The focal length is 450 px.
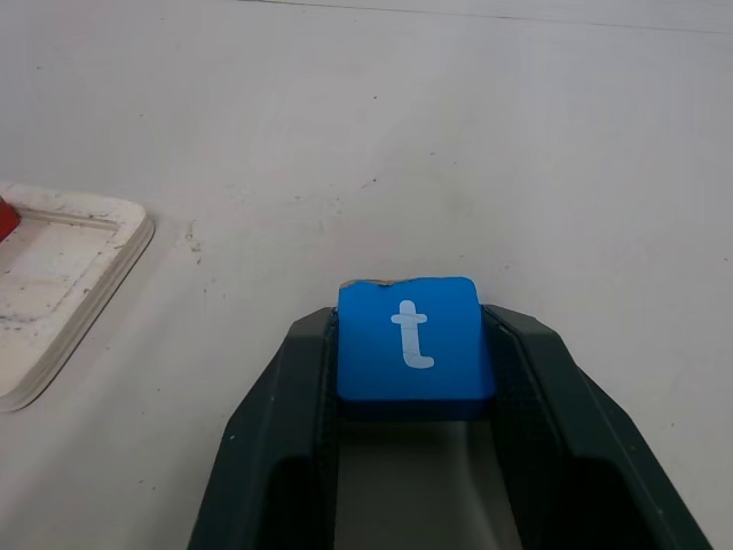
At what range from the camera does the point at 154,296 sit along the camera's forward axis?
0.108 m

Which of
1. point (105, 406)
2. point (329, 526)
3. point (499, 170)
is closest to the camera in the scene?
point (329, 526)

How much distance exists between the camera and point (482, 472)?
8.6cm

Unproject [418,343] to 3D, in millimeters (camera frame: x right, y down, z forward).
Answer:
(11, 13, 87)

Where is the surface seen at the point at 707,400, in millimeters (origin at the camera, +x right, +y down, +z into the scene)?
(73, 27, 95)

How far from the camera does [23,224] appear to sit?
119 millimetres

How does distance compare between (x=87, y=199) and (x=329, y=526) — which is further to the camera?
(x=87, y=199)

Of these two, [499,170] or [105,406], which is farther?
[499,170]

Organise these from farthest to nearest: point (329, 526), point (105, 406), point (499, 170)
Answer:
point (499, 170)
point (105, 406)
point (329, 526)

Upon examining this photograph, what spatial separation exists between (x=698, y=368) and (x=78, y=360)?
0.135 meters

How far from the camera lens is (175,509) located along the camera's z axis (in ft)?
0.253

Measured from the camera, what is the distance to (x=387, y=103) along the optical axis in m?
0.158

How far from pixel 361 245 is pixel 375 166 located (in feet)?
0.108

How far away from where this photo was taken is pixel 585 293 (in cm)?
11.2

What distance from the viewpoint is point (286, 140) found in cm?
14.7

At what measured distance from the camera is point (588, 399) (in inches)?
2.50

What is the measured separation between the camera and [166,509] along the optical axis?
7.7 cm

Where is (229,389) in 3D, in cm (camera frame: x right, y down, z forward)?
(-2.7, 2.3, 9.3)

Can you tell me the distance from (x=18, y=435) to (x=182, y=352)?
32 mm

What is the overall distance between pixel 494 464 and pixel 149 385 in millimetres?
71

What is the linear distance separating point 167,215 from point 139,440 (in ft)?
0.211

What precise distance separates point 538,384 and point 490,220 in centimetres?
6.8

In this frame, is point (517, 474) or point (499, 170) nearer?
point (517, 474)
